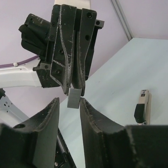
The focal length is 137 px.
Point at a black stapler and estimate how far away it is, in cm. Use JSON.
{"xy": [141, 107], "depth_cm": 44.8}
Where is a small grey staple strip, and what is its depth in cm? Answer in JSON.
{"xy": [73, 99], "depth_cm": 14.4}
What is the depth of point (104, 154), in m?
0.054
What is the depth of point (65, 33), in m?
0.164
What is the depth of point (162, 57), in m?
0.618
